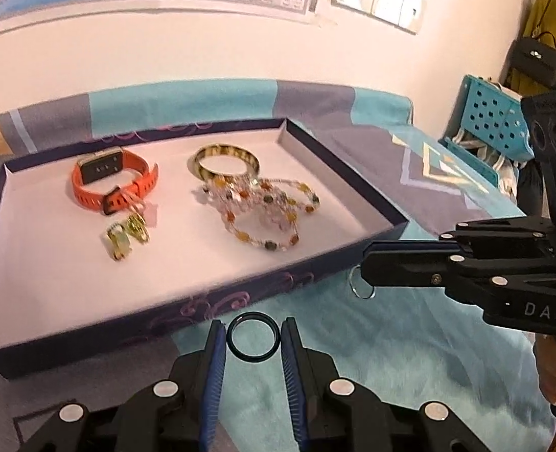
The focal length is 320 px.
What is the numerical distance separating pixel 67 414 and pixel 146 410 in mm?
22

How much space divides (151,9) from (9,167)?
0.743ft

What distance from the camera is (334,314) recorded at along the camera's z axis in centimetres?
19.4

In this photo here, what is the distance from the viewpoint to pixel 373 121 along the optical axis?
0.57 meters

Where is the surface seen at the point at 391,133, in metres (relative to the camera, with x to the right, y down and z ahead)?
(0.190, -0.154, 0.483)

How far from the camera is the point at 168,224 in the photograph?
217 mm

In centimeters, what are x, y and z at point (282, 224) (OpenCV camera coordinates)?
(0.4, -0.1, 23.9)

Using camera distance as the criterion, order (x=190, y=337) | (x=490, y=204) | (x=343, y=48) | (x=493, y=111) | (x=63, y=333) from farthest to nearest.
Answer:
(x=493, y=111) > (x=343, y=48) > (x=490, y=204) > (x=190, y=337) > (x=63, y=333)

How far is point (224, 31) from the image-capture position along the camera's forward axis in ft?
1.11

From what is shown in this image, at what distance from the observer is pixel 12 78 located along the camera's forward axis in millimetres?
216

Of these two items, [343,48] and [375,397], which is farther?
[343,48]

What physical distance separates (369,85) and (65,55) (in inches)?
19.90

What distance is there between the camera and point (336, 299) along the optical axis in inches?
7.99

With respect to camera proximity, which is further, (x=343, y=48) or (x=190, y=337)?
(x=343, y=48)

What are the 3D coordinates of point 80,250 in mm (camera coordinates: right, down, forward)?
(-131, 15, 179)

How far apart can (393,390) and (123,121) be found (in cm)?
36.4

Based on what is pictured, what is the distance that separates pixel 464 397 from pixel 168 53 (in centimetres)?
43.7

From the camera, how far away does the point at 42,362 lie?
112mm

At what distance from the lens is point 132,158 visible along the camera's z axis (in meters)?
0.24

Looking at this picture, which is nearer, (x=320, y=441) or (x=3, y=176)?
(x=320, y=441)

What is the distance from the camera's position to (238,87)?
15.24 inches

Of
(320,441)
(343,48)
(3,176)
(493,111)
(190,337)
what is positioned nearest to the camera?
(320,441)

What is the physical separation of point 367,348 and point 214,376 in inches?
4.92
